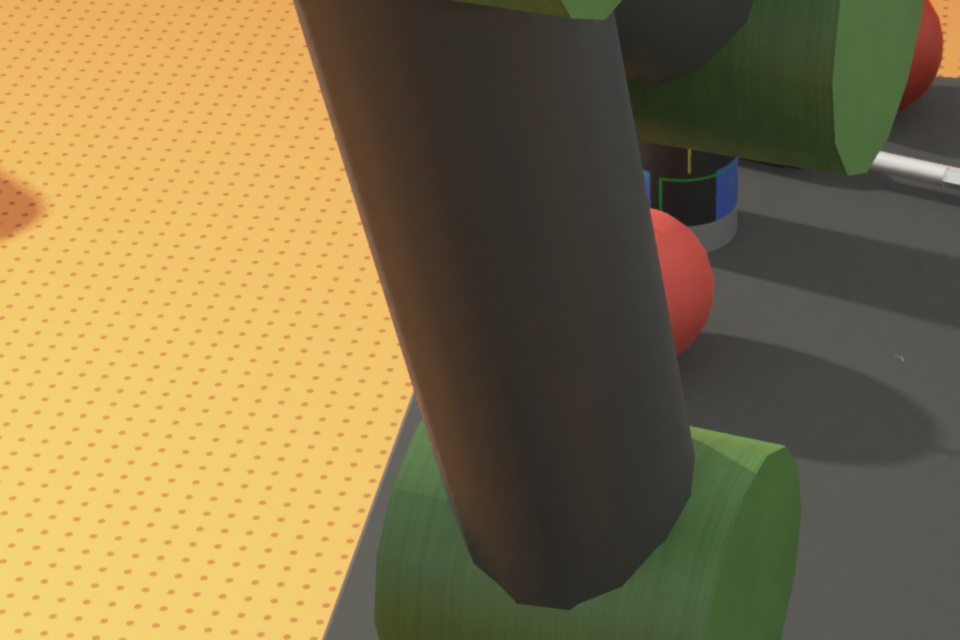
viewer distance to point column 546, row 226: 0.63 metres
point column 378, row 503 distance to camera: 1.01 metres
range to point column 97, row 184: 2.81 metres
